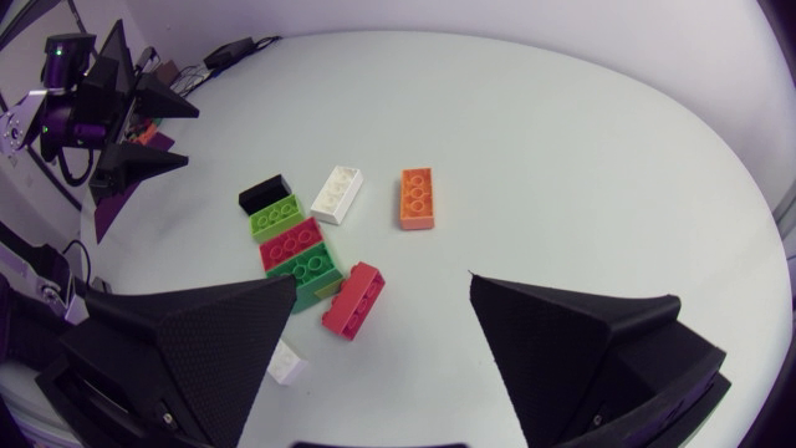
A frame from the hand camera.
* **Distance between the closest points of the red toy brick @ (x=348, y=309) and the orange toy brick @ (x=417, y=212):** 5.5 cm
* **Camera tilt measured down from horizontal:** 56°
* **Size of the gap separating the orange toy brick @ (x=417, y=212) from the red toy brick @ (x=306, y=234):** 7.3 cm
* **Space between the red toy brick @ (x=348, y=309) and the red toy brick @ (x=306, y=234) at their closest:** 4.5 cm
